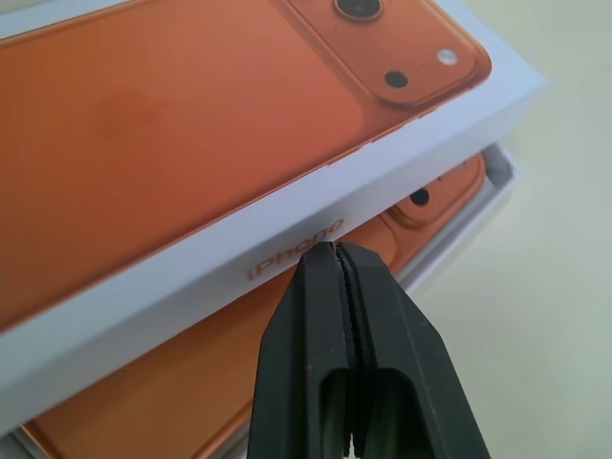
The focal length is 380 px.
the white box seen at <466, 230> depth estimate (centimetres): 14.0
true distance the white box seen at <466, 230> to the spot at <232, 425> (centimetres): 10.4
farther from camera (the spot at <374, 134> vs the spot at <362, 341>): spot at <374, 134>
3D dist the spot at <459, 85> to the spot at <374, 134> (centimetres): 3.3
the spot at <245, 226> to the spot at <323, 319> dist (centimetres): 3.1
